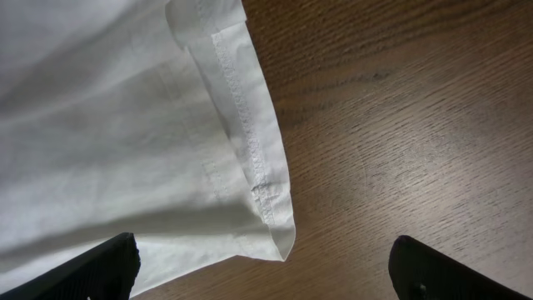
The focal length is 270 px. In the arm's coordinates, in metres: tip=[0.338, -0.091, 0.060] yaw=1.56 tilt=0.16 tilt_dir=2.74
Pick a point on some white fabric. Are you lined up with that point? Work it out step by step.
White fabric: at (141, 147)
Spot straight below the gripper: (257, 174)
Gap right in the image ≈ -0.066 m
Gap up in the image ≈ 0.018 m
Image right, in the arm's axes = (cos(yaw), sin(yaw)) = (cos(1.56), sin(1.56)) = (0.011, 1.000)
Image up, in the arm's axes = (-sin(yaw), cos(yaw)) = (-1.000, 0.011)
Move = gap right × image right + gap up × image up = -0.066 × (0.011, 1.000) + 0.018 × (-1.000, 0.011) = (-0.019, -0.066) m
Goal = tip + move = (0.338, -0.091) + (-0.019, -0.066) = (0.319, -0.157) m
Distance to move = √((-0.019)² + (-0.066)²) = 0.069 m
Lined up (within 0.02 m)? 0.069 ≥ 0.02, so no
